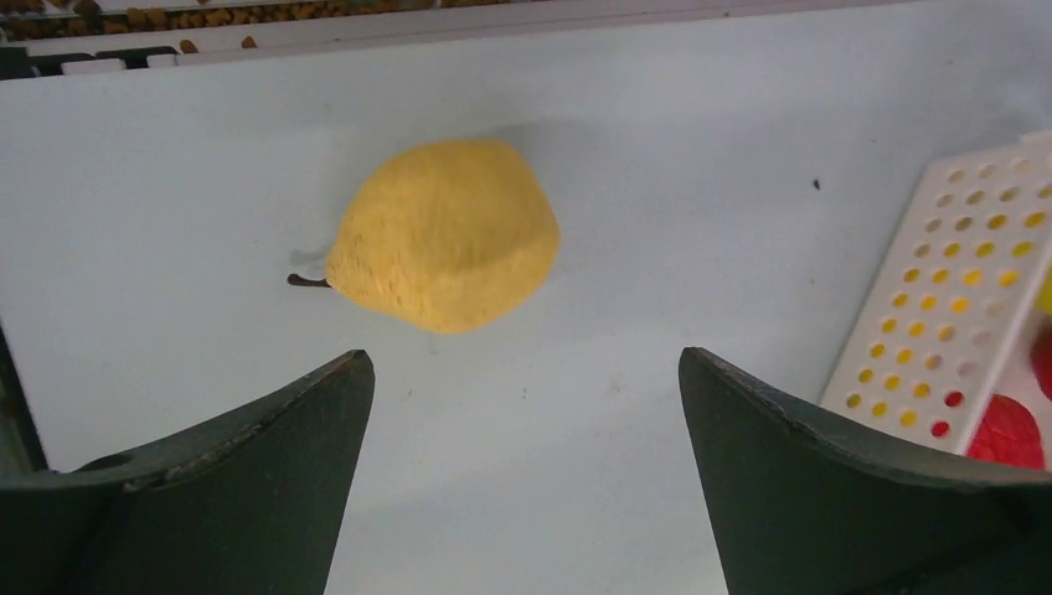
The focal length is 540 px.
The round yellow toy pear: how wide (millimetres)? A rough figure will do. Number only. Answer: 77
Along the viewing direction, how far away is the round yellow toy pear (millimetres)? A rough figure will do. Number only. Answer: 183
